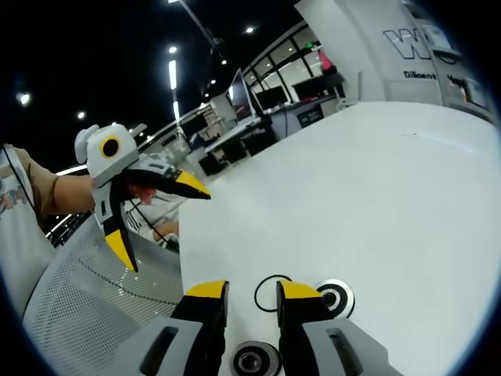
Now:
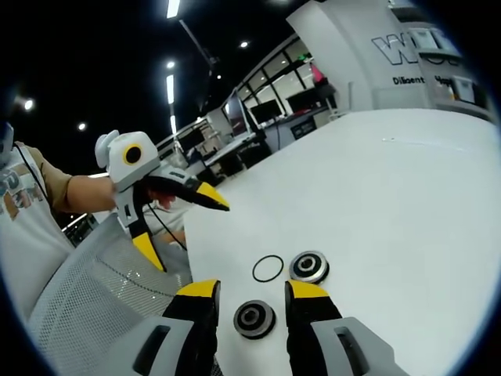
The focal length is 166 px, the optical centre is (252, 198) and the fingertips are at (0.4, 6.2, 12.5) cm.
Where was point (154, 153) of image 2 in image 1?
[132, 146]
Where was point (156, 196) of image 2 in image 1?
[136, 189]
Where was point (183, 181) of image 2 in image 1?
[162, 172]
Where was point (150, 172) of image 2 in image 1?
[129, 165]
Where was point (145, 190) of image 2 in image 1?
[126, 184]
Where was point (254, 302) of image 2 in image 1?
[252, 344]
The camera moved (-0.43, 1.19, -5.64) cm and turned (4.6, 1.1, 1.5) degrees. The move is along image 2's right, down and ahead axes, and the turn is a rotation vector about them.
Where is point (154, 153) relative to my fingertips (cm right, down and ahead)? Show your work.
In image 1: (132, 146)
Lens distortion: too large to triangulate
Estimated depth: about 18.4 cm
Right of the camera: about -12.8 cm
Down from the camera: about -5.9 cm
From the fingertips = (right, down, depth) - fingertips = (-12.8, -5.9, 18.4) - (0.4, 6.2, 12.5) = (-13.2, -12.1, 5.9) cm
Between the fingers? no
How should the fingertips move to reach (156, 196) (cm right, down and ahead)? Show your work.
In image 1: (136, 189)
Lens distortion: too large to triangulate
Estimated depth: about 22.0 cm
Right of the camera: about -14.6 cm
Down from the camera: about -0.4 cm
From the fingertips = (right, down, depth) - fingertips = (-14.6, -0.4, 22.0) - (0.4, 6.2, 12.5) = (-15.0, -6.6, 9.5) cm
Between the fingers? no
